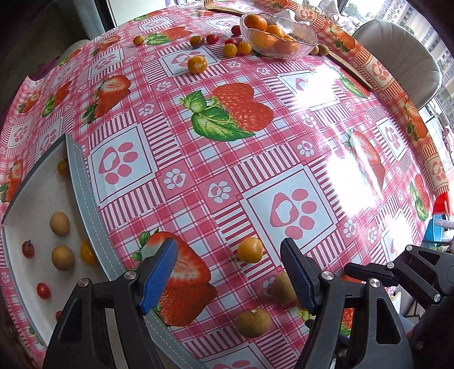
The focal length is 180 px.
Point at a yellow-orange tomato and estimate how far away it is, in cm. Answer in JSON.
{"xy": [250, 250], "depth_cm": 12.2}
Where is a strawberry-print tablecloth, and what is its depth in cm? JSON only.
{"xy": [284, 136], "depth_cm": 16.3}
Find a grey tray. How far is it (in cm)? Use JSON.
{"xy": [85, 204], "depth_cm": 11.0}
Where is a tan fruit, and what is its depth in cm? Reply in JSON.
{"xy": [254, 323], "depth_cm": 10.1}
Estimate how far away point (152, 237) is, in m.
0.133
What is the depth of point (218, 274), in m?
0.130
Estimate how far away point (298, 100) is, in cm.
17.8
